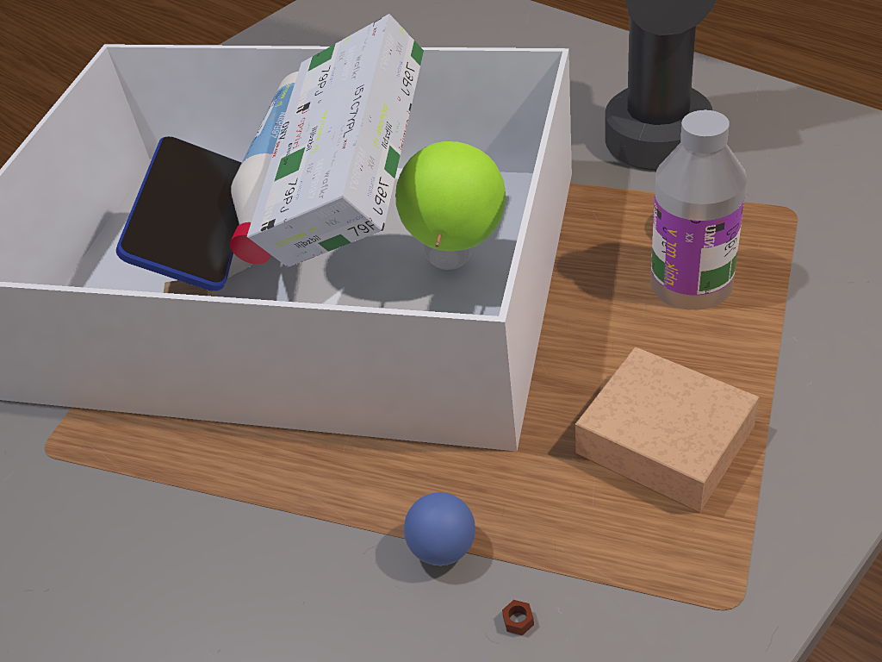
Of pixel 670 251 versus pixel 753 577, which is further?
pixel 670 251

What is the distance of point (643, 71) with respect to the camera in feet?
2.662

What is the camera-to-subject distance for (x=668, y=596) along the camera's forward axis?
0.576 metres

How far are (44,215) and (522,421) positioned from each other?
0.416m

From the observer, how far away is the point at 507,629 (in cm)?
57.1

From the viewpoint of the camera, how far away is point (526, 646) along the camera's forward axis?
1.854ft

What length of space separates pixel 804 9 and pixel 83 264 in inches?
76.09

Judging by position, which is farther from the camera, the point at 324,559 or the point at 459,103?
the point at 459,103

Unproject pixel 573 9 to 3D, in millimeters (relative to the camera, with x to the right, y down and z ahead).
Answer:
(313, -760, 2386)

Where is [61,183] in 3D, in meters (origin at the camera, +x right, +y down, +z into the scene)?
(-0.307, -0.120, 0.815)

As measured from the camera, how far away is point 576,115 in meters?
0.926

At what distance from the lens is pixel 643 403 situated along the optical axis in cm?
63.7

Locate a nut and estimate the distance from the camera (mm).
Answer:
(514, 609), 577 mm

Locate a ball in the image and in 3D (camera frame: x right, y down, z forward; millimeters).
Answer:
(439, 528), at (-1, 114, 579)

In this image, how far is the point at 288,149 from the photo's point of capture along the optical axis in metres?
0.706

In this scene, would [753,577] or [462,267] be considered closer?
[753,577]

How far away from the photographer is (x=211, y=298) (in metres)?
0.619

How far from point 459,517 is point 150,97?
1.695ft

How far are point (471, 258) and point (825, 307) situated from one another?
0.265 metres
